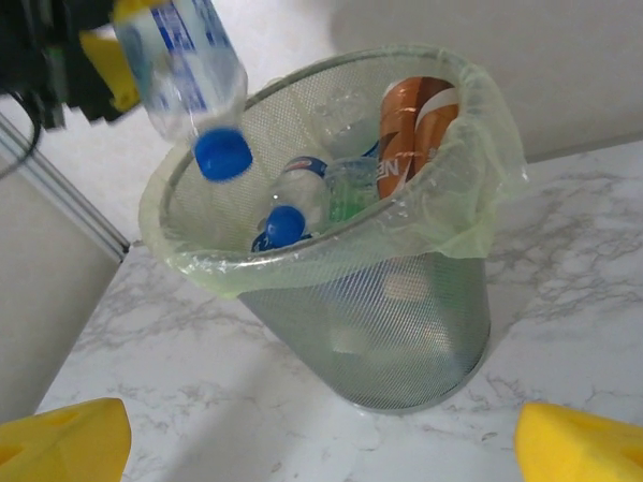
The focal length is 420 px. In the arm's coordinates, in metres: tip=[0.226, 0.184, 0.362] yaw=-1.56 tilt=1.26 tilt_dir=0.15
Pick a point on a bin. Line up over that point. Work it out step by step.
Bin: pixel (406, 322)
Going straight down, the gripper lands: below the image
Error right in the image ~ -0.008 m
Error up in the image ~ 0.159 m
Image right, in the arm's axes = (cos(yaw), sin(yaw)) = (cos(-1.56), sin(-1.56)) = (0.011, -1.000)
Image up, in the arm's axes = (-sin(yaw), cos(yaw)) = (1.000, 0.011)
Move = error right * image right + error up * image up = -0.008 * (0.011, -1.000) + 0.159 * (1.000, 0.011) = (0.159, 0.010) m
Goal = tip + move = (0.226, 0.184) + (0.159, 0.010) = (0.385, 0.194) m
Distance to move = sqrt(0.159**2 + 0.010**2) = 0.159 m
Already lined up (within 0.02 m)? 0.159 >= 0.02, so no
